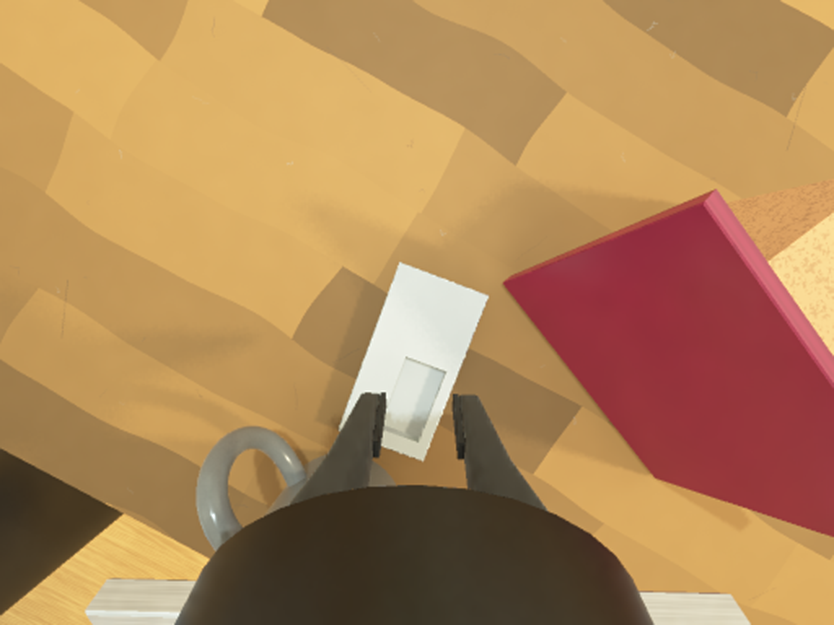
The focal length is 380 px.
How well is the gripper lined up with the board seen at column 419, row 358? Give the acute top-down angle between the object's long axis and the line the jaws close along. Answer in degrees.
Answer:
70
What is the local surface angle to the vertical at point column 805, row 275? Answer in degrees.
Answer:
90
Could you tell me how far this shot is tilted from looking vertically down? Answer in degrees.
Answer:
6
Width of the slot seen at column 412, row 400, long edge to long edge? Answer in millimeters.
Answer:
22
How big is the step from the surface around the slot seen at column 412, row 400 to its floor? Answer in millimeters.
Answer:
6
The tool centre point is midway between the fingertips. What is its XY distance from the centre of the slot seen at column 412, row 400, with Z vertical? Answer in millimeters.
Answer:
23
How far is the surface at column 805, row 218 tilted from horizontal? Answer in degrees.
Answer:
90
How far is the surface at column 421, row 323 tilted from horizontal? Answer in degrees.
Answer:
0
